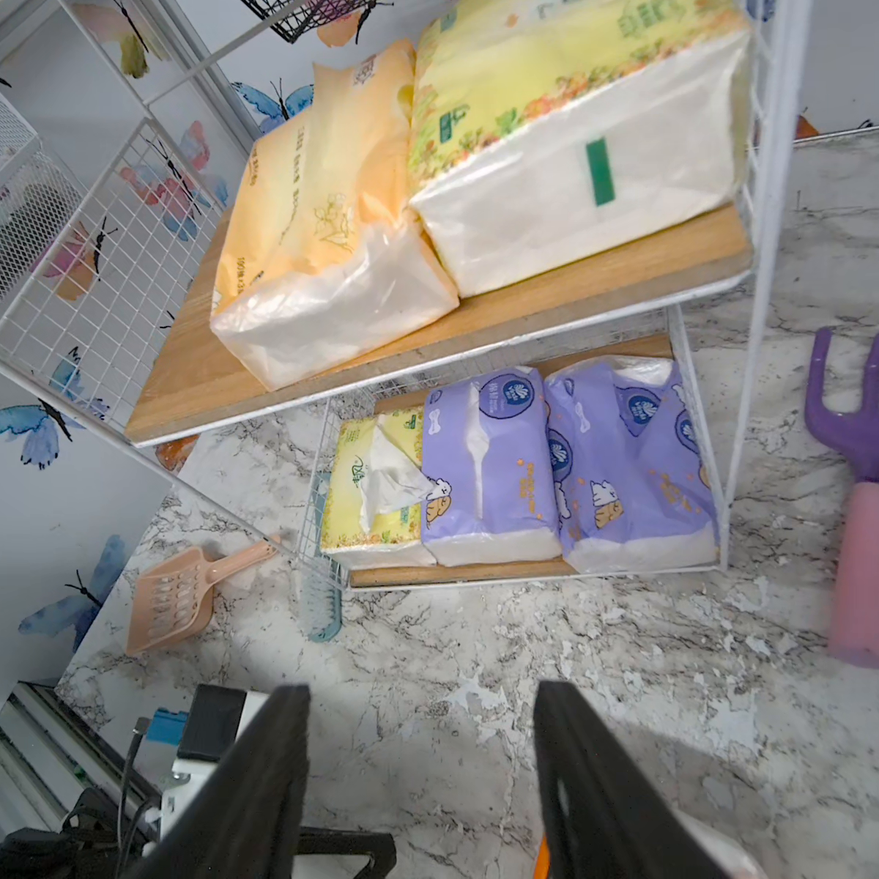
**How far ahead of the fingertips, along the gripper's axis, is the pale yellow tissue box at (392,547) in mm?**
Still 244 millimetres.

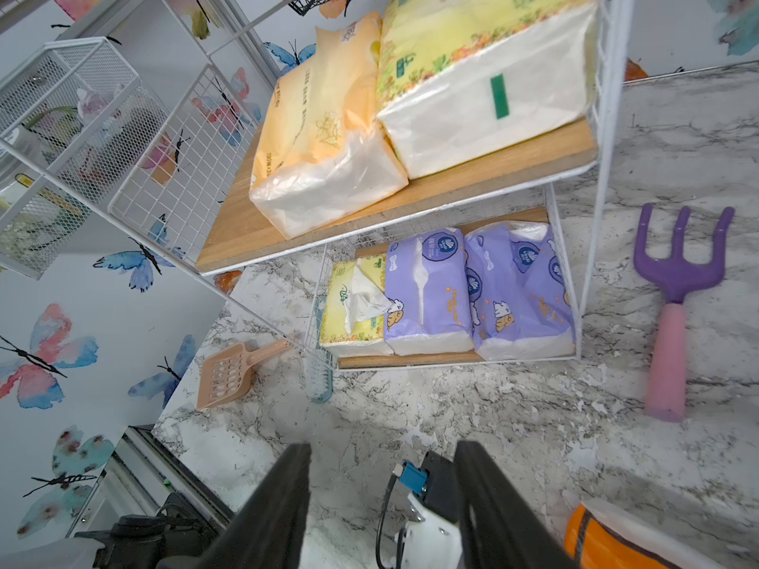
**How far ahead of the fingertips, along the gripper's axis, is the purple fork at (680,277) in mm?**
Still 228 millimetres.

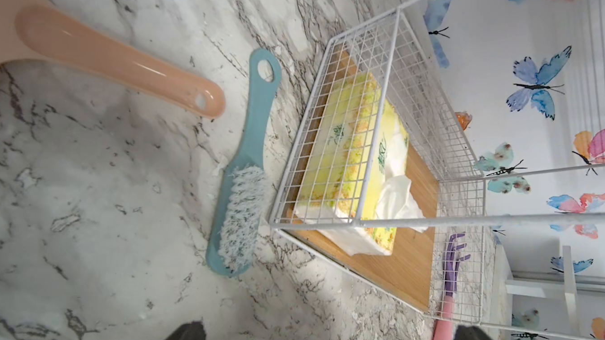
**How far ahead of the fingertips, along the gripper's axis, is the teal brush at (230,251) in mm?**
Still 87 millimetres.

